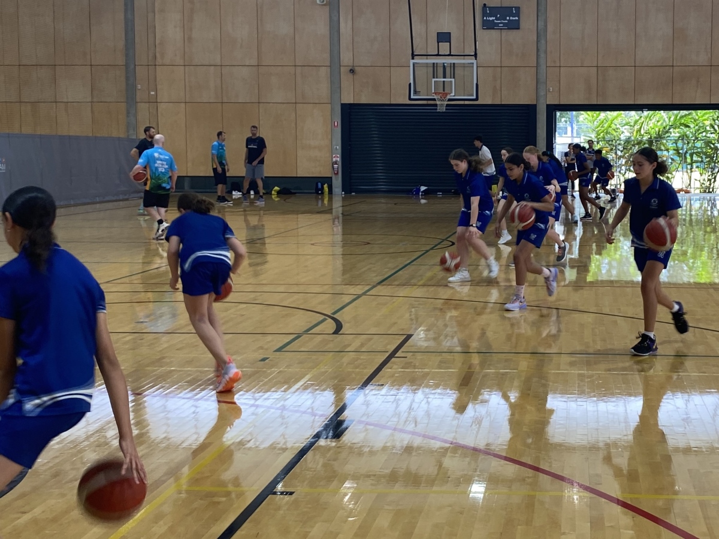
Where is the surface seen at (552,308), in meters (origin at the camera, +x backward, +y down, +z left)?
(-9.26, 0.40, -1.98)

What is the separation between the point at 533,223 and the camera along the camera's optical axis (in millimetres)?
9102

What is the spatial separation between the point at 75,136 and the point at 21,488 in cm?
2177

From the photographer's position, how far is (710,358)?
277 inches

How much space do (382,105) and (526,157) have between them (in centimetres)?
1956

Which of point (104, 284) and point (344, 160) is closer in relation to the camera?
point (104, 284)

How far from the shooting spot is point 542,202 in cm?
908

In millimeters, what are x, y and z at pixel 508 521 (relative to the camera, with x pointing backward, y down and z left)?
(-3963, 1108, -655)

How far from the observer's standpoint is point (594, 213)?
22219 mm

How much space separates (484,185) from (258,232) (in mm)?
7306

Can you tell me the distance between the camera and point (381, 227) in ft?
60.5

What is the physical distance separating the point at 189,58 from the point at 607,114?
47.0ft

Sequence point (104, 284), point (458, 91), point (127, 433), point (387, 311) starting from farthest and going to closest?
point (458, 91), point (104, 284), point (387, 311), point (127, 433)

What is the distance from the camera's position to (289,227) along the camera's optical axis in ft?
60.1

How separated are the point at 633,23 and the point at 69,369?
28495 mm

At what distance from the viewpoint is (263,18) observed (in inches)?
1160

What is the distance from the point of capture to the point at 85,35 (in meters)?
28.5

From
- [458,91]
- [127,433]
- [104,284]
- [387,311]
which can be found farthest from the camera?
[458,91]

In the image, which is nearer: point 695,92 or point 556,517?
point 556,517

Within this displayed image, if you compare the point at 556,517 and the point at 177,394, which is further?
the point at 177,394

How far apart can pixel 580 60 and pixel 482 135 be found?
389 centimetres

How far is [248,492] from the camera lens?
4352 millimetres

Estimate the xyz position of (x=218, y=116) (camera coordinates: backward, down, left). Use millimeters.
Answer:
(-29984, -5093, 4675)
